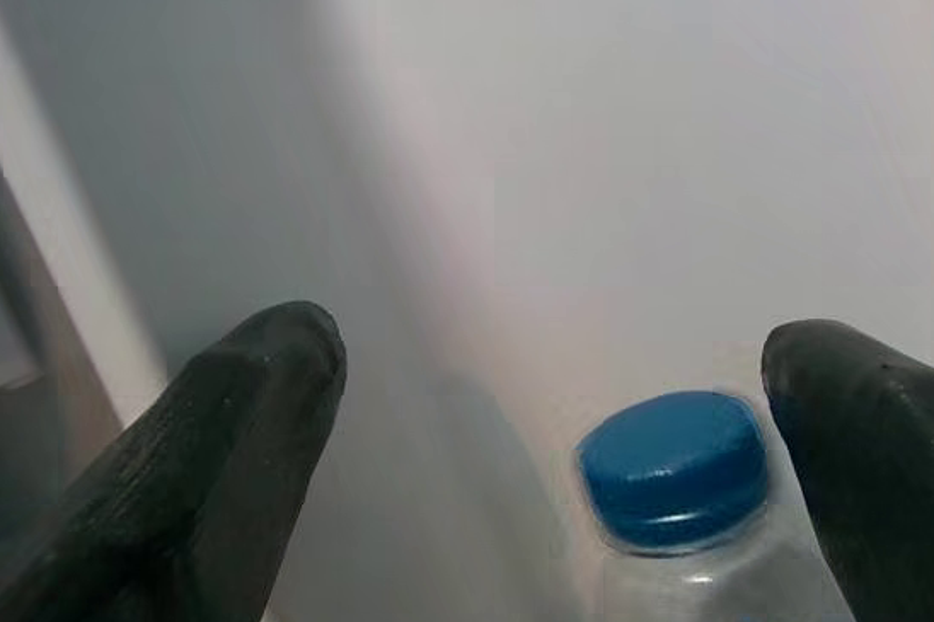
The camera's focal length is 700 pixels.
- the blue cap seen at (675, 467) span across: 26mm
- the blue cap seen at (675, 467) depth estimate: 96mm
